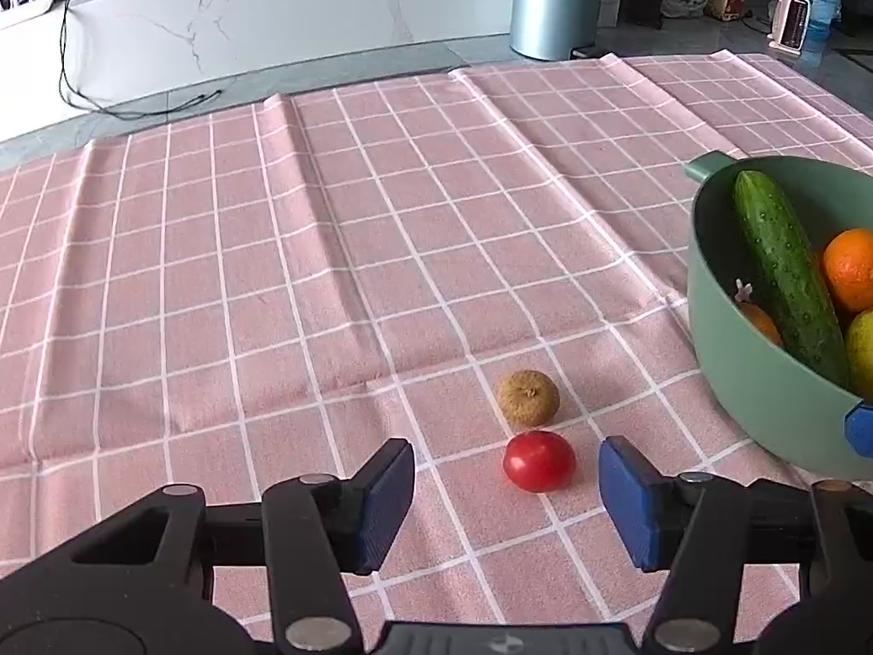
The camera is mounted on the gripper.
(1) To keep a tool well away from the small red fruit at <541, 460>, on which side of the cucumber at <794, 284> should it wait, left or right in the image?
Solution: Right.
(2) If the image's left-right axis were reversed, which side of the small red fruit at <541, 460> would the cucumber at <794, 284> be on: right or left?
Solution: Left.
